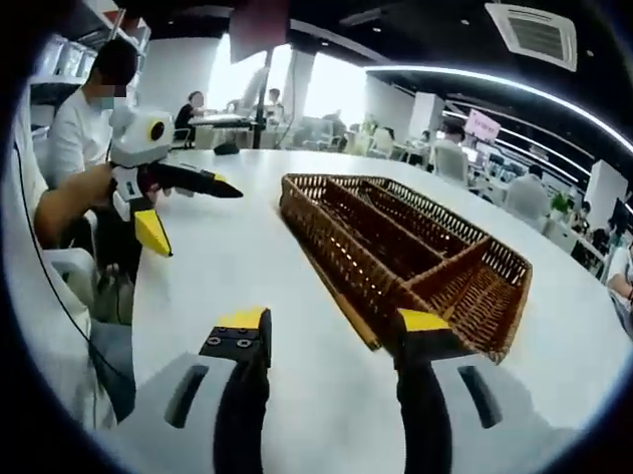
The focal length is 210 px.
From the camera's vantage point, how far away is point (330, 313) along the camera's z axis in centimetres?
17.9

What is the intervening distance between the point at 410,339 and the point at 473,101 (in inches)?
211.18

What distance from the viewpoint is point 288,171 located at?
536 millimetres

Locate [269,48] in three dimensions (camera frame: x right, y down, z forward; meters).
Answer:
(-0.192, -0.700, 0.547)

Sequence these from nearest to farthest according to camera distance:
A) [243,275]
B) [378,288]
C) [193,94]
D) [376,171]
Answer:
[378,288]
[243,275]
[376,171]
[193,94]

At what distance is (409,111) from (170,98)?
5356mm

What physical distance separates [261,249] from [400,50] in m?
4.613

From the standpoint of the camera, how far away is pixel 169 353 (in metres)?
0.106

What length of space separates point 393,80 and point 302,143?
317.8cm

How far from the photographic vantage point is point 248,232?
10.28 inches

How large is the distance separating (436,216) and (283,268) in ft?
0.978

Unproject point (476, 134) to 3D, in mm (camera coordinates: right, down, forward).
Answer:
(2240, -1402, 2097)

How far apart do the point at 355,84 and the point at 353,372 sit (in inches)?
191.77

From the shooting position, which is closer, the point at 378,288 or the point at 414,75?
the point at 378,288

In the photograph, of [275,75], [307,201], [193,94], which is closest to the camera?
[307,201]

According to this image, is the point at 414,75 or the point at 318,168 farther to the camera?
the point at 414,75

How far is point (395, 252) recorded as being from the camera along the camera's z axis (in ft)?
0.812

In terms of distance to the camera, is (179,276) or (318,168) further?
(318,168)

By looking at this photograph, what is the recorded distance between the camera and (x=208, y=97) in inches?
101.93

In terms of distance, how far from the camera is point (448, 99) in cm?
357.6

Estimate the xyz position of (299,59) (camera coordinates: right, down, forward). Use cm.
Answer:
(-37.6, -331.5, 295.1)

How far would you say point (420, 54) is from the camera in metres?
2.461

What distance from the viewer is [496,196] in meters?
1.827
